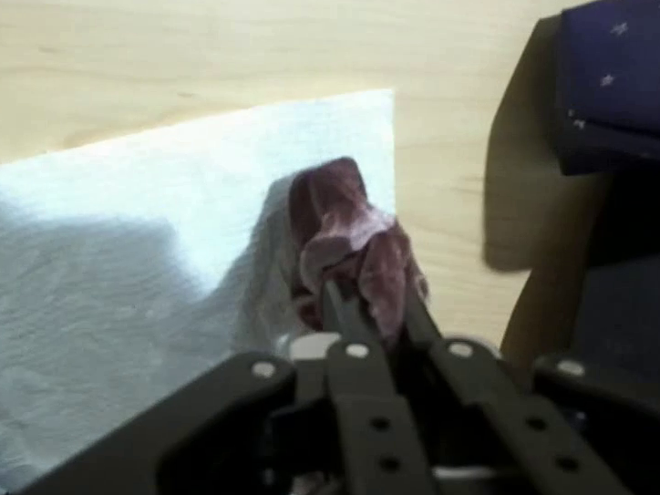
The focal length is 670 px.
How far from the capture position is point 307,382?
12.6cm

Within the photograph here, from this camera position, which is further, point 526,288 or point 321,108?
point 526,288

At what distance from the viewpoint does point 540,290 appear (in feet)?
0.899

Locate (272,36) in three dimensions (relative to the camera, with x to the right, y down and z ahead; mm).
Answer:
(-18, -64, 202)

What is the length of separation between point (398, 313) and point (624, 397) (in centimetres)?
5.0

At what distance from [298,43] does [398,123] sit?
0.044 m

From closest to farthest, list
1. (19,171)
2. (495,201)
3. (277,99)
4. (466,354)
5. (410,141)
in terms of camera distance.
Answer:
(466,354), (19,171), (277,99), (410,141), (495,201)

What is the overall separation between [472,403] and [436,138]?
13.7 centimetres

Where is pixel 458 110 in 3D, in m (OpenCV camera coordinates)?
(0.043, -0.046, 0.233)

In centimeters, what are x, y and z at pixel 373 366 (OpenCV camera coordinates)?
(0.8, 2.2, 12.5)

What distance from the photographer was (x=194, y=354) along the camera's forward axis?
22.6 cm

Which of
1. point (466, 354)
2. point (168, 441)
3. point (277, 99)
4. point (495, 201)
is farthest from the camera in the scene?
point (495, 201)

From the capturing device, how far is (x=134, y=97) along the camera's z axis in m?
0.194

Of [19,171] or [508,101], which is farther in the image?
[508,101]

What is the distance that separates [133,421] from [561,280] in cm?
21.2

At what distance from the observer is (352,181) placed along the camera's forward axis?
0.189 metres

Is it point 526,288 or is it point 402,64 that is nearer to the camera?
point 402,64

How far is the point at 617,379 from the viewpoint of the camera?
0.125m

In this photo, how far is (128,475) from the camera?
9.0 centimetres

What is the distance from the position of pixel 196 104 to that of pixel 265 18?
0.033m

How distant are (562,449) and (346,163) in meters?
0.116

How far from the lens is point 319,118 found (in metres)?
0.207

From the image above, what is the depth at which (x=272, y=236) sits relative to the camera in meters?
0.219
